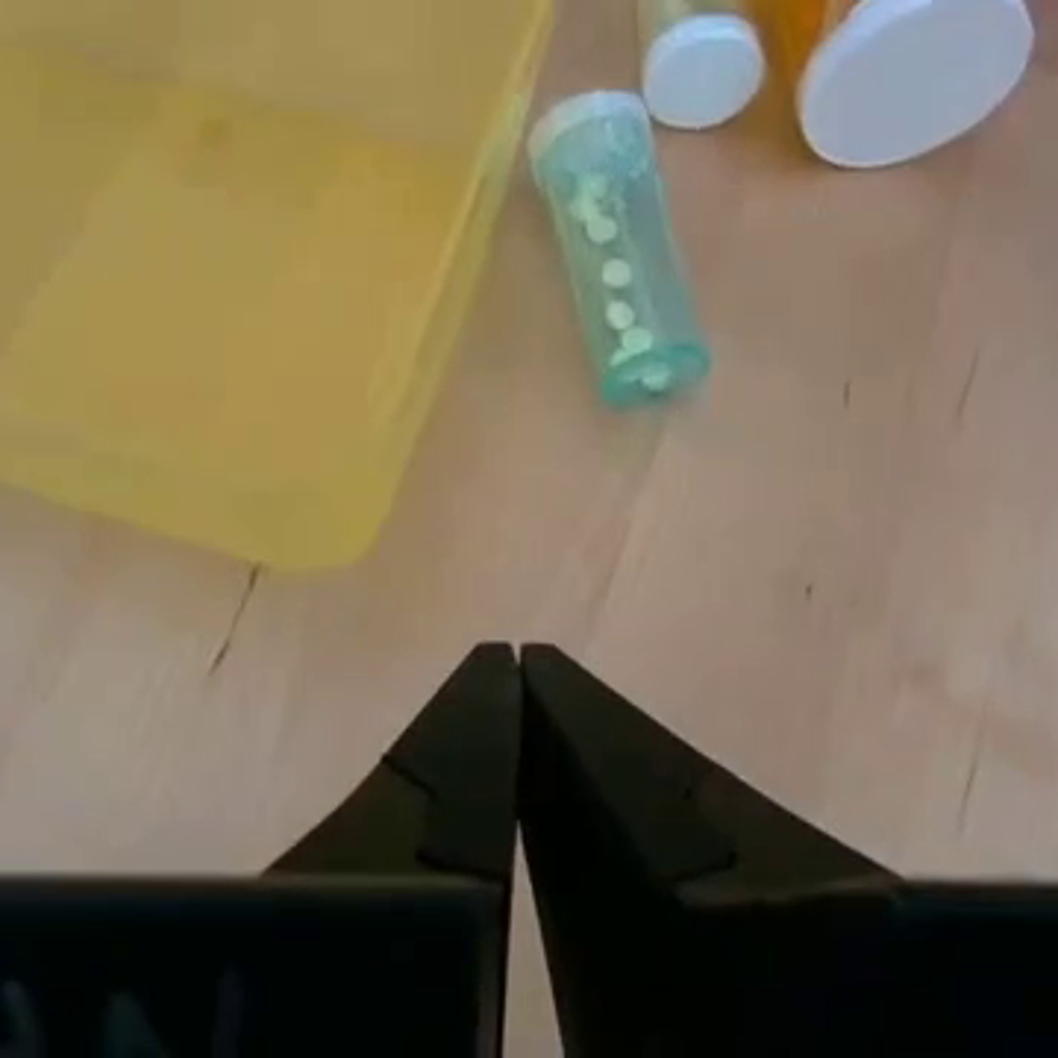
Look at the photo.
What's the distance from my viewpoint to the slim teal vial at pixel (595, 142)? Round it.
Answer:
About 21 cm.
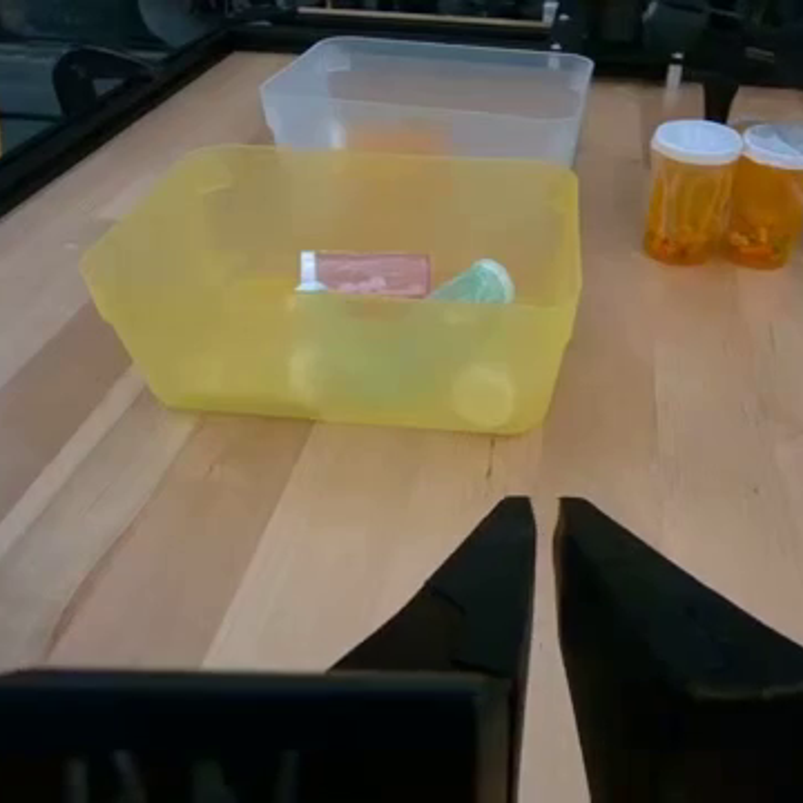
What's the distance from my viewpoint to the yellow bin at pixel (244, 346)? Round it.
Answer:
About 28 cm.
